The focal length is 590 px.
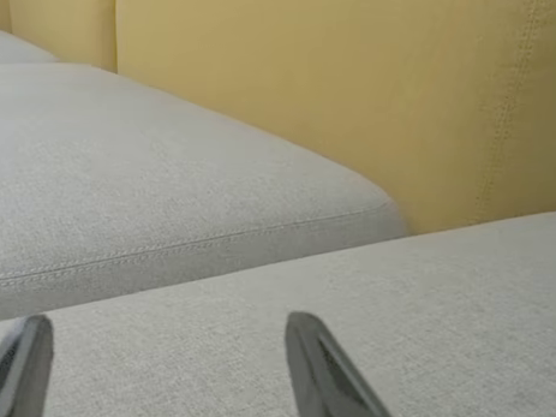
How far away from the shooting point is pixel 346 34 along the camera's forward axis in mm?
831

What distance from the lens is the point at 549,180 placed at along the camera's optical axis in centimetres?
71.3

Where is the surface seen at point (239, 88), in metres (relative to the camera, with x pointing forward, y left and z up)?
(1.052, 0.069, 0.205)

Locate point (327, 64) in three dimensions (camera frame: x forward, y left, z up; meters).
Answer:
(0.865, -0.063, 0.196)

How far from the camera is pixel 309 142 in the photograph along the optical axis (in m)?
0.904

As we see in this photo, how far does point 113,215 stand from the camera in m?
0.534

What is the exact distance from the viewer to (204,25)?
114.0cm

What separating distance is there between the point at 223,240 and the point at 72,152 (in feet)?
0.751

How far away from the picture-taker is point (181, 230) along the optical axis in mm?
544

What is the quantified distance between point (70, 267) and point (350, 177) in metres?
0.365

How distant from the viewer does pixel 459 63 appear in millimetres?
699

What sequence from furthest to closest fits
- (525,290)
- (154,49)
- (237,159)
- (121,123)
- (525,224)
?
(154,49), (121,123), (237,159), (525,224), (525,290)

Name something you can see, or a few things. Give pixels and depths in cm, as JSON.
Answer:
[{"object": "yellow sofa backrest", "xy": [396, 36], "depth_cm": 76.1}]

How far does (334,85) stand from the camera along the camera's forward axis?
2.804 feet

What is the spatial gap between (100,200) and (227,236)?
0.418 feet

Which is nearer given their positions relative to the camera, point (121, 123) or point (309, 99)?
point (121, 123)

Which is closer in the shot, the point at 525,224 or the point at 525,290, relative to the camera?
the point at 525,290

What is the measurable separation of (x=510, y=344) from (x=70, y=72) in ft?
3.806
